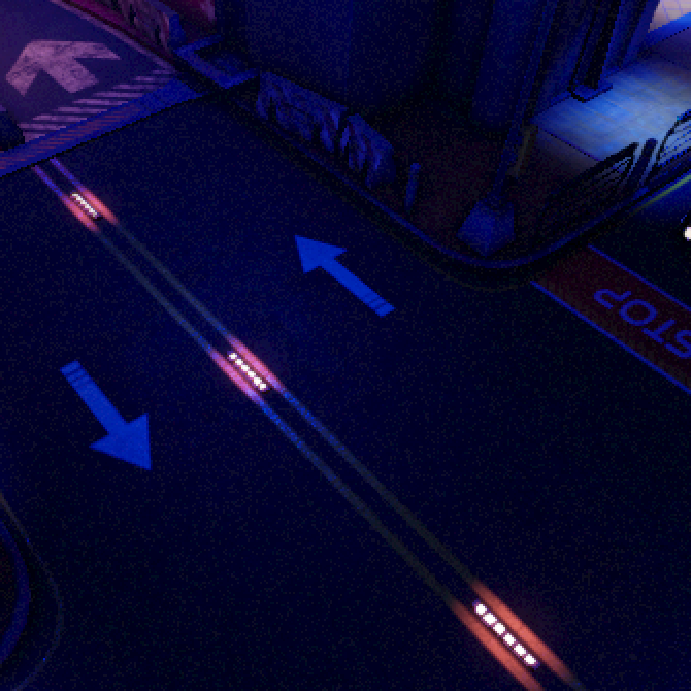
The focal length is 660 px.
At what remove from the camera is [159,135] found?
17.1m

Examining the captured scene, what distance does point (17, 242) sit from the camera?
46.6 ft

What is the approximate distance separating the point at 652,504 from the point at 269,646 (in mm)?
6504

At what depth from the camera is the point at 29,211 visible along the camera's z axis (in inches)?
587

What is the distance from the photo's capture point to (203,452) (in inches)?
428

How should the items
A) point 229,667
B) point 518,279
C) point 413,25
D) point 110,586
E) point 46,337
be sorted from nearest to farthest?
point 229,667 < point 110,586 < point 46,337 < point 518,279 < point 413,25

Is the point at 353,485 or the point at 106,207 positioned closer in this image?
the point at 353,485

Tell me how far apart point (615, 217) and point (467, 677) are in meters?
10.9

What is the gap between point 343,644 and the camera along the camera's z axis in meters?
8.83

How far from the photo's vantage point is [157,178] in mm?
15953

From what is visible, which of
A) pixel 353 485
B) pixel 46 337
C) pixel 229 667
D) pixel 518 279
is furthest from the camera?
pixel 518 279

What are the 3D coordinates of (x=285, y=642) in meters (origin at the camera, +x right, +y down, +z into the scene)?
(-0.85, 4.24, 8.78)

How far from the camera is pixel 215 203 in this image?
15437 millimetres

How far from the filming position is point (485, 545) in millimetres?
10085

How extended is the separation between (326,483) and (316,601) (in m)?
2.03

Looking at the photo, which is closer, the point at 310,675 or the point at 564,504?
the point at 310,675

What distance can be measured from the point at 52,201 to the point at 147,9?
7.44 metres

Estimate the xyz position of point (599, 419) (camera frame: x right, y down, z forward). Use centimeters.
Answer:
(433, 139, 1192)

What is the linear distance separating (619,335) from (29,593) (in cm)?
1135

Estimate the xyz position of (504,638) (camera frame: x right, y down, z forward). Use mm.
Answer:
(2242, 4185, 9072)

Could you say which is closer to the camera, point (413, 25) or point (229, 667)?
point (229, 667)

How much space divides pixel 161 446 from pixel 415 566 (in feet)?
15.3

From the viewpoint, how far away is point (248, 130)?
17.4 m
